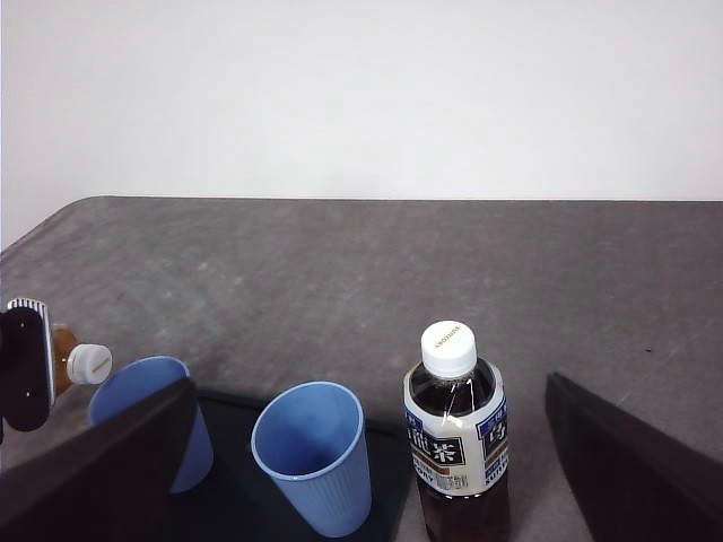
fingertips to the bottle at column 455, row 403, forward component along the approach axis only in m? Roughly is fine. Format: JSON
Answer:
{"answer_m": 0.14}
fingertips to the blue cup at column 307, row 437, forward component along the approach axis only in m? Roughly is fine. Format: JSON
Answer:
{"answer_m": 0.24}
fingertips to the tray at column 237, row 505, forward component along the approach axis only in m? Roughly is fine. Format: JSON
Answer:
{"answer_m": 0.23}
